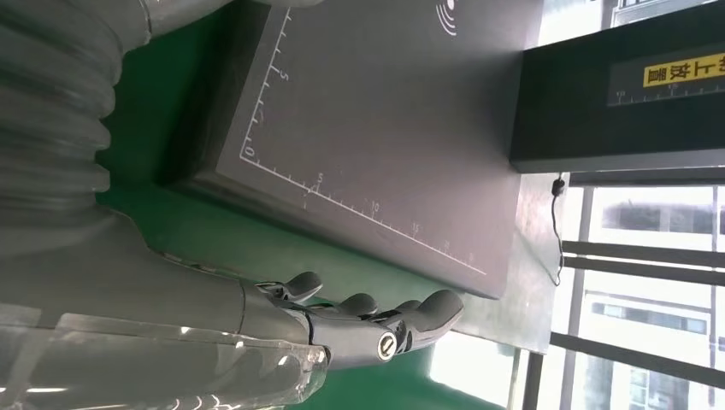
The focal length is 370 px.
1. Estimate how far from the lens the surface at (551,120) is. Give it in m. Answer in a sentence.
The surface at (551,120) is at a depth of 0.39 metres.
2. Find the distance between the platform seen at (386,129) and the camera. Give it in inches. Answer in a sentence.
Seen from the camera, the platform seen at (386,129) lies at a depth of 10 inches.
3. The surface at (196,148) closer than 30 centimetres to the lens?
yes
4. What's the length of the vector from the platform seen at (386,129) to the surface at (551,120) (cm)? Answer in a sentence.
The distance of the platform seen at (386,129) from the surface at (551,120) is about 24 centimetres.
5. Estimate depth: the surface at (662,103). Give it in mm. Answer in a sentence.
Relative to the camera, the surface at (662,103) sits at a depth of 326 millimetres.
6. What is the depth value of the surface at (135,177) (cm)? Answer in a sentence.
The surface at (135,177) appears at a camera distance of 17 centimetres.
